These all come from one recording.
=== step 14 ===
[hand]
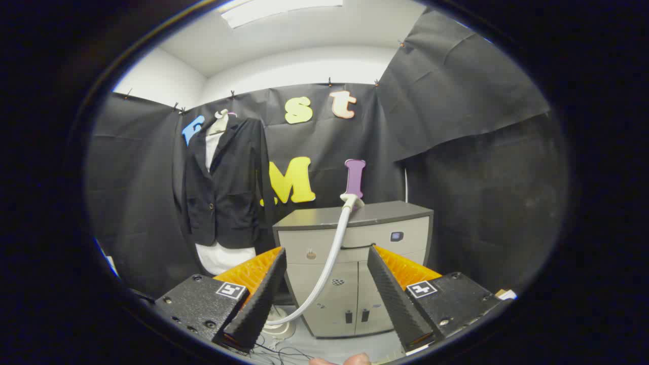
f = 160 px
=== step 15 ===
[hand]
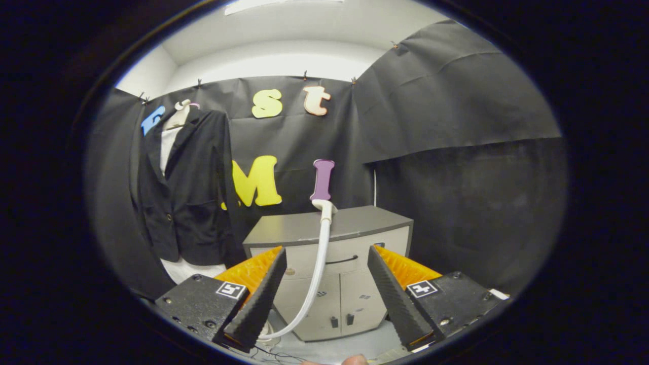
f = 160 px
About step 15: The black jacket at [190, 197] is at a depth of 14.6 inches.
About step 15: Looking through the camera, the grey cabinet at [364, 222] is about 20.1 inches away.
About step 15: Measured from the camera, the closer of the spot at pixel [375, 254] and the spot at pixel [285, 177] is the spot at pixel [375, 254].
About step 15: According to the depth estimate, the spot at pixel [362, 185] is 40.1 inches from the camera.
